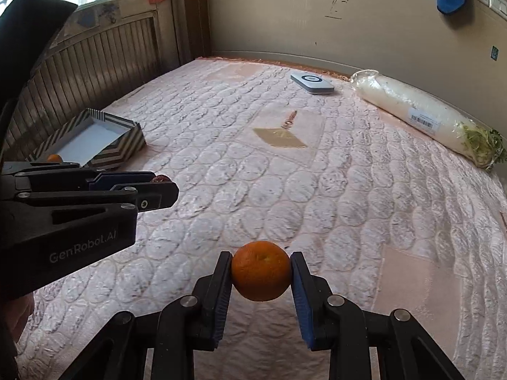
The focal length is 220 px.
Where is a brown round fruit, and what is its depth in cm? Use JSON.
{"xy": [260, 264], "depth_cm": 10.3}
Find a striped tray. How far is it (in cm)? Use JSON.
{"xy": [121, 148], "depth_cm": 23.9}
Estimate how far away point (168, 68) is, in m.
0.646
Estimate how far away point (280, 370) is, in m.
0.116
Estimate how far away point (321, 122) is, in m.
0.308
